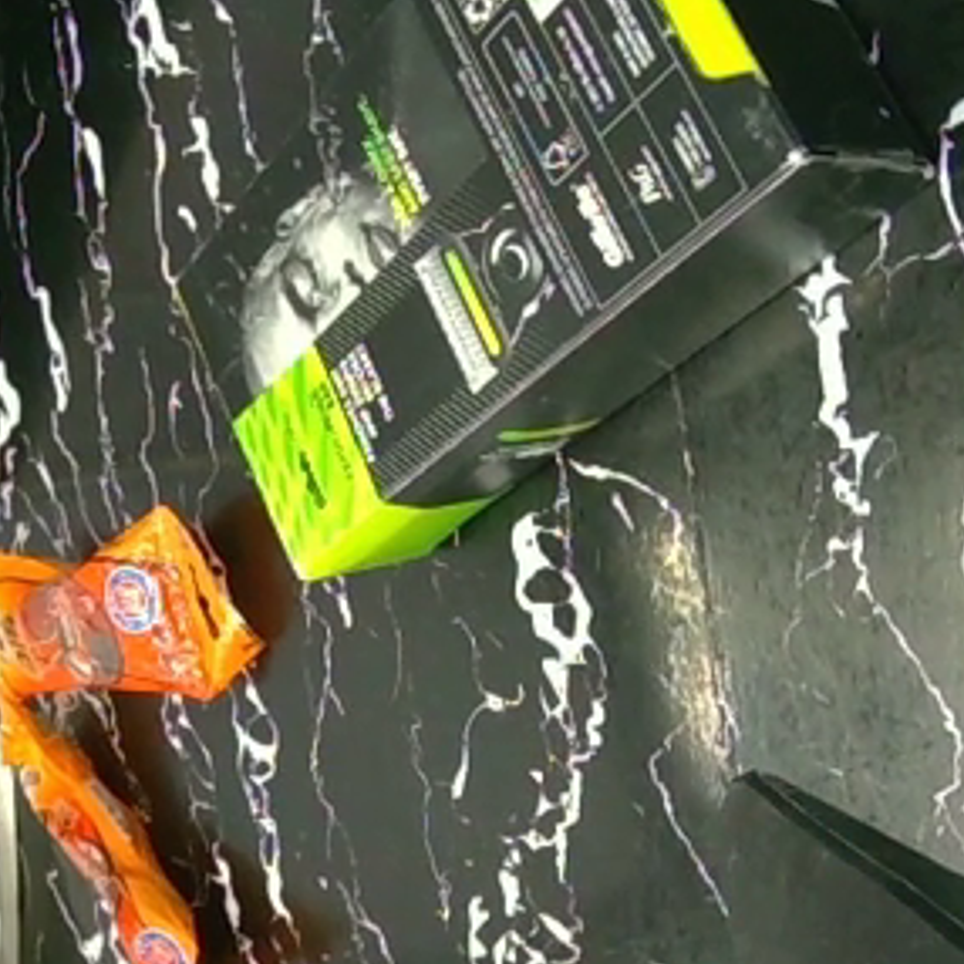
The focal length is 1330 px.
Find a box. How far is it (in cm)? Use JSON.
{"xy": [615, 123], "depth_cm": 26.8}
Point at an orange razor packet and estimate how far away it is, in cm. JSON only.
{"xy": [96, 830], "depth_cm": 55.8}
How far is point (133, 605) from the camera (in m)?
0.490
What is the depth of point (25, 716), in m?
0.574
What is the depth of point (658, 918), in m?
0.369
